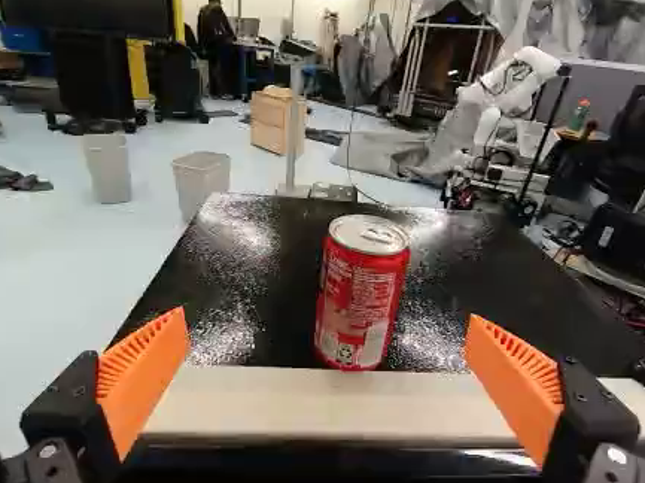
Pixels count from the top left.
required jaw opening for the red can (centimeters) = 5.4
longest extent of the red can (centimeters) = 10.9
